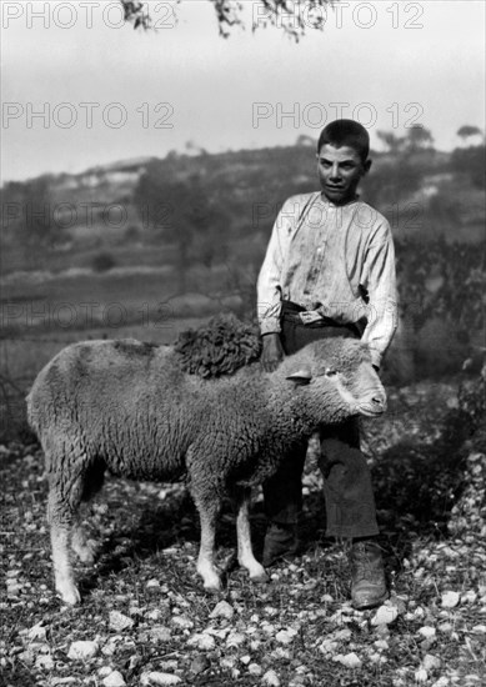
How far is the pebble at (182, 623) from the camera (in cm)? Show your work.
Opposite edges: (172, 617), (193, 627)
True size ≈ 12.4 cm
Size in the image = √((193 - 172)² + (627 - 617)²) = 23 px
Focal length ≈ 970 px
Distance from the camera = focal length · true size / size in the image = 970 · 12.4 / 23 = 523.0 cm
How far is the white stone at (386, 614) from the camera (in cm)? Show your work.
Opposite edges: (372, 617), (397, 617)
True size ≈ 13.0 cm
Size in the image = 397 - 372 = 25 px
Distance from the camera = focal length · true size / size in the image = 970 · 13.0 / 25 = 504.4 cm
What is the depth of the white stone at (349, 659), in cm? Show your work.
Opposite edges: (334, 661), (360, 657)
True size ≈ 12.4 cm
Size in the image = √((360 - 334)² + (661 - 657)²) = 26 px
Distance from the camera = focal length · true size / size in the image = 970 · 12.4 / 26 = 462.6 cm
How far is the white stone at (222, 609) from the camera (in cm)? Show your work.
Opposite edges: (210, 613), (234, 613)
True size ≈ 12.5 cm
Size in the image = 234 - 210 = 24 px
Distance from the camera = focal length · true size / size in the image = 970 · 12.5 / 24 = 505.2 cm
